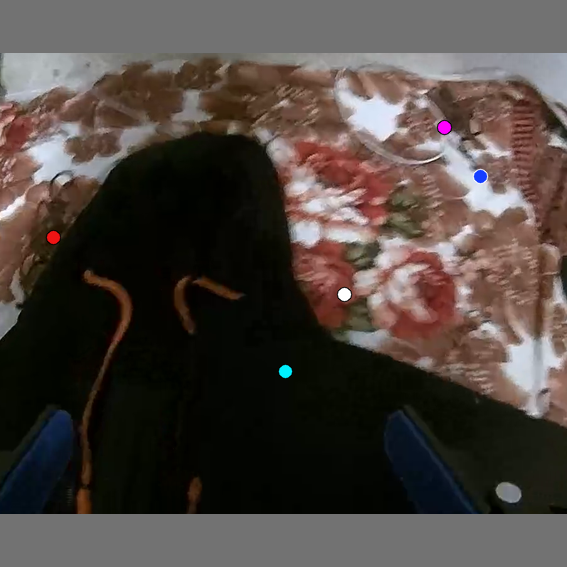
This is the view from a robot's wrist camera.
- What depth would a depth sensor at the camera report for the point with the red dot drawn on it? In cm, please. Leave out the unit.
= 41.4
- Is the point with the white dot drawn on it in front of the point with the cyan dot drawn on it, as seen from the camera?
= nope
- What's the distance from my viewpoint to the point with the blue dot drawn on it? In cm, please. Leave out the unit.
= 51.7
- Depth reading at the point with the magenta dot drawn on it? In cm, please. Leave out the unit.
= 54.4
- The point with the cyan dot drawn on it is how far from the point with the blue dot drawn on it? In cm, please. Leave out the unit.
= 43.3
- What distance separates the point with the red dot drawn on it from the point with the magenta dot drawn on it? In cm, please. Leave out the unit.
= 59.3
